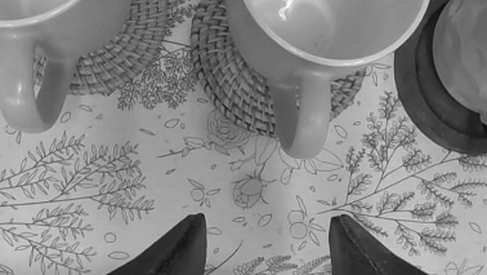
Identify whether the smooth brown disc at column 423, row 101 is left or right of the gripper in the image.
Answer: Right, I think.
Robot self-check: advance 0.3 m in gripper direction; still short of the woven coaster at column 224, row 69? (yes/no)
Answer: no
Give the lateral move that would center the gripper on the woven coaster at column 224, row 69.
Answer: Approximately 0.026 m to the left.
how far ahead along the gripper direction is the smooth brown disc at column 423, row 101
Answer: That'd be 0.144 m.
